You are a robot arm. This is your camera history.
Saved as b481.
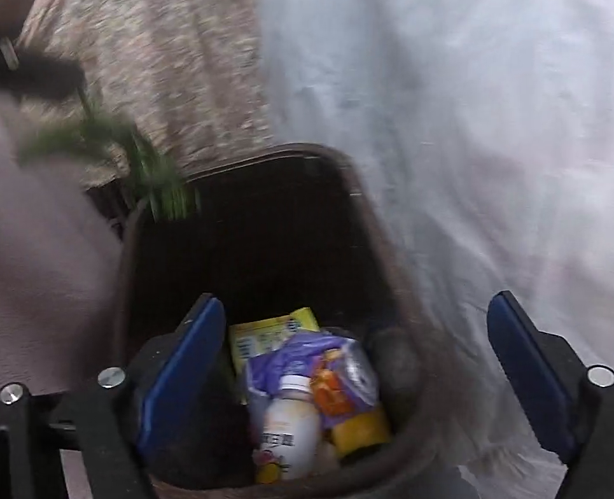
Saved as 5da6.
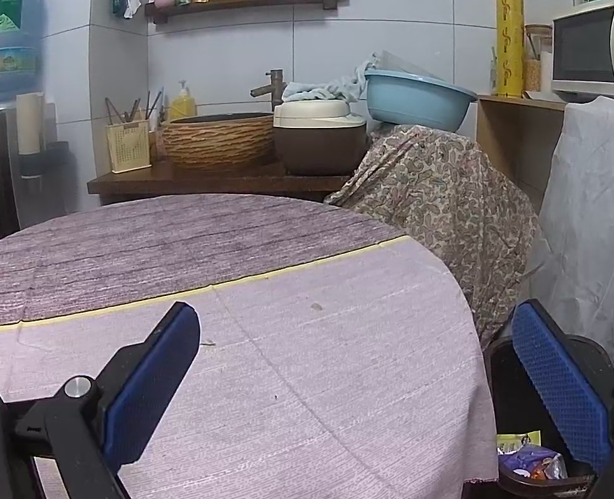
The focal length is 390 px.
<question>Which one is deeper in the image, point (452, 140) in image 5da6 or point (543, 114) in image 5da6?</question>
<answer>point (543, 114) in image 5da6</answer>
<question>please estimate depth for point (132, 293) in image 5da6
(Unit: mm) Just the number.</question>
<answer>442</answer>
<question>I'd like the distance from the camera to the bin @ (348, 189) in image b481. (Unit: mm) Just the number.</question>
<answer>324</answer>
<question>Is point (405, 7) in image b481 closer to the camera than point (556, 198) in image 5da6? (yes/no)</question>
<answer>Yes.</answer>
